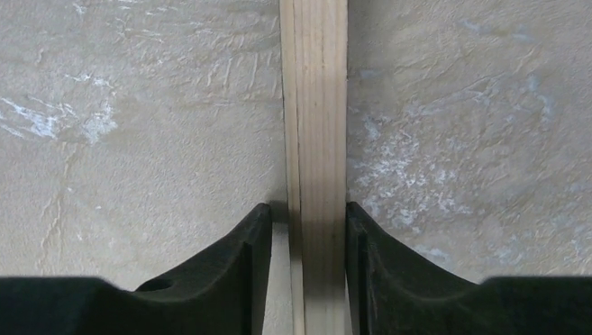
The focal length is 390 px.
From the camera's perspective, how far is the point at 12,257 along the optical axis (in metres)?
0.16

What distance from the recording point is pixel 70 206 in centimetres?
15.3

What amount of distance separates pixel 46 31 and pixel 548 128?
17.9 cm

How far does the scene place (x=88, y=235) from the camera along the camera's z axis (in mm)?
158

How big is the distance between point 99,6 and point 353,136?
0.10 metres

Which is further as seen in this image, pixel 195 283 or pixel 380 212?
pixel 380 212

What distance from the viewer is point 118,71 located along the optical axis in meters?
0.14

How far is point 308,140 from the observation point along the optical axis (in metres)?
0.13

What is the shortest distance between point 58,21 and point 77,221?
74mm

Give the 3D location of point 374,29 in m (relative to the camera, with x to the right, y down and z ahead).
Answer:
(0.026, -0.046, 0.130)

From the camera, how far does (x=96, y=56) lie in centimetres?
13.5

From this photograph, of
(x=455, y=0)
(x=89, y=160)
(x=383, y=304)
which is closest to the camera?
(x=383, y=304)

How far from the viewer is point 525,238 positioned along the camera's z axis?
156mm

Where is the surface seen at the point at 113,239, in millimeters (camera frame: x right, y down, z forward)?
(-73, 29, 158)

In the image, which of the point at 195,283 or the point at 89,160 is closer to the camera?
the point at 195,283

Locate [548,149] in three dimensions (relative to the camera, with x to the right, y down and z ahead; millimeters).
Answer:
(95, -7, 143)

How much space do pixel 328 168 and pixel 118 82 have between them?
0.258 ft

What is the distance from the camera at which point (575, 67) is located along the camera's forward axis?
0.436 feet

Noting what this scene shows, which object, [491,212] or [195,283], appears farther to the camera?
[491,212]

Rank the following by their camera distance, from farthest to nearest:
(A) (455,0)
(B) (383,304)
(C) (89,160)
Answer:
1. (C) (89,160)
2. (A) (455,0)
3. (B) (383,304)

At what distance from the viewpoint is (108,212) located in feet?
0.51

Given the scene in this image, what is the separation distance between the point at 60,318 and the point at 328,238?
109mm

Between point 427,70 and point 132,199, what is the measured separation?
119 mm
